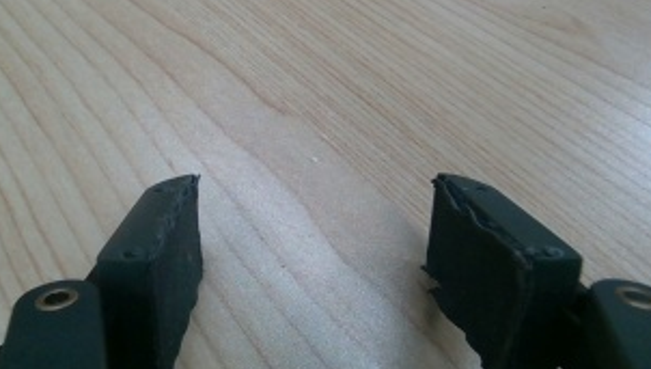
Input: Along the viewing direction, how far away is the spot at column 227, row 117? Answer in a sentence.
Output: The distance between the lens and the spot at column 227, row 117 is 12.9 cm.
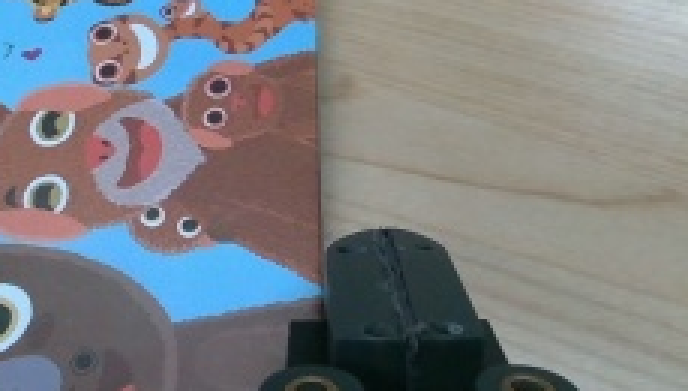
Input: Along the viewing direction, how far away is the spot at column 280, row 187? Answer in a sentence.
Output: The distance between the lens and the spot at column 280, row 187 is 12.8 cm.
